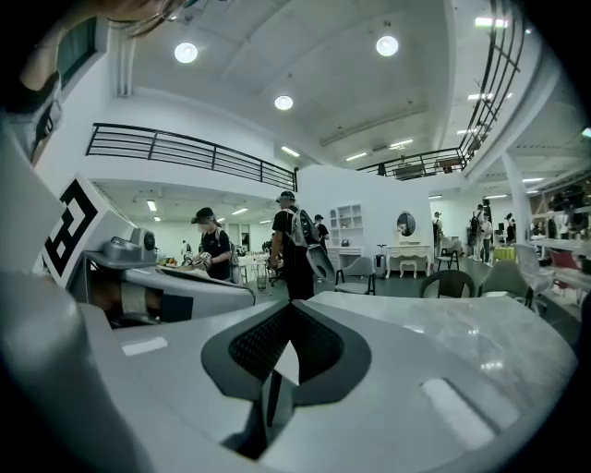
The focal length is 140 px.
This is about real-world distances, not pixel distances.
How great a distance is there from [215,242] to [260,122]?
450.5cm

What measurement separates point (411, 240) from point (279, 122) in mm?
5730

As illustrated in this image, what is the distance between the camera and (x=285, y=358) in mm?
342

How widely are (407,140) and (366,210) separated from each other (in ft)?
17.89

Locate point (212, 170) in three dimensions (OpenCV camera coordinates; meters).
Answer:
(-1.890, -1.477, 2.905)

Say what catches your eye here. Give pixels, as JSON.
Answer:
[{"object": "backpack", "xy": [303, 227]}]

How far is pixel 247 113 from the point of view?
3.54 meters

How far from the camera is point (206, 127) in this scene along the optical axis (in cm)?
286.1

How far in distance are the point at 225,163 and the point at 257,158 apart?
1.04 metres

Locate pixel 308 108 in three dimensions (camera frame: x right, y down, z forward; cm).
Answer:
(61.9, -467.2, 422.7)

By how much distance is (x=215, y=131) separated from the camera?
306.2cm

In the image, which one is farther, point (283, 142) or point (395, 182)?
point (283, 142)

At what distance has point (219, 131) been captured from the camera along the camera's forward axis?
10.307 ft

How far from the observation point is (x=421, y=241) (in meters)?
2.51

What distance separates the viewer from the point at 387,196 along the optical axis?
300.9cm

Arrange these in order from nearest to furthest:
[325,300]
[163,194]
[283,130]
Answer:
[325,300] < [163,194] < [283,130]

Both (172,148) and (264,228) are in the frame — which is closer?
(172,148)

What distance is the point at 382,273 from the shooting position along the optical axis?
277.3 cm
